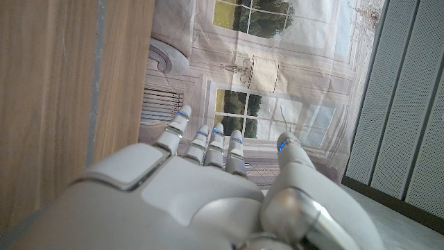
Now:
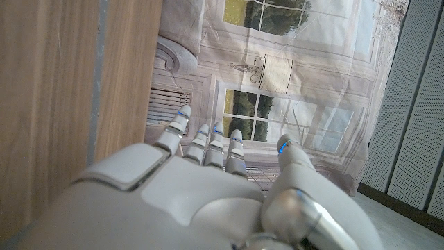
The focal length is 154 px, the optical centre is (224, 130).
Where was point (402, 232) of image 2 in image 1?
[382, 220]
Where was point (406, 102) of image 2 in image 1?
[385, 100]
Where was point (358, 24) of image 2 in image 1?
[337, 28]
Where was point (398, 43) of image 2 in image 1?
[378, 45]
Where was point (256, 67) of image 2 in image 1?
[245, 68]
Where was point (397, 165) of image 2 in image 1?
[378, 159]
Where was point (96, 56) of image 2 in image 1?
[94, 59]
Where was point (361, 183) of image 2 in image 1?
[344, 176]
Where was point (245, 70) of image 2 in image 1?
[234, 71]
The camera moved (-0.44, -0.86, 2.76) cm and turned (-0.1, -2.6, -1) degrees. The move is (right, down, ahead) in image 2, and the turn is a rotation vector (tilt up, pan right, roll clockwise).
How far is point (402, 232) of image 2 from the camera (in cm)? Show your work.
In image 1: (382, 220)
Lens distortion: small, but non-square pixels can throw off triangulation
Estimated depth ~ 81.6 cm
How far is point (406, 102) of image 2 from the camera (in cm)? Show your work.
In image 1: (385, 100)
Lens distortion: small
With the camera's turn undone = (385, 100) rotated by (0.1, 2.6, 1) degrees = (401, 101)
Disparity in x = 401 - 406 = -5 px, too small to triangulate
Estimated depth ~ 108.9 cm
